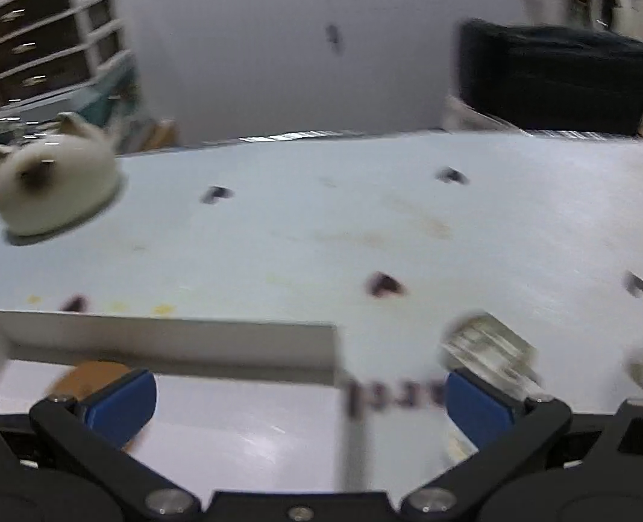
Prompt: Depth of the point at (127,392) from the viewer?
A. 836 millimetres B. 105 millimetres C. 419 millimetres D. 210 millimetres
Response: B

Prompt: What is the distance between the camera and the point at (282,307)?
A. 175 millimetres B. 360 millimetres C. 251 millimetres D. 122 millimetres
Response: B

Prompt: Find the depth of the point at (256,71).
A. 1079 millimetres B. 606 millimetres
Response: A

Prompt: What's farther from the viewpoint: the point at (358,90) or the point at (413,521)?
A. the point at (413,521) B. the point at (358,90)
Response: B

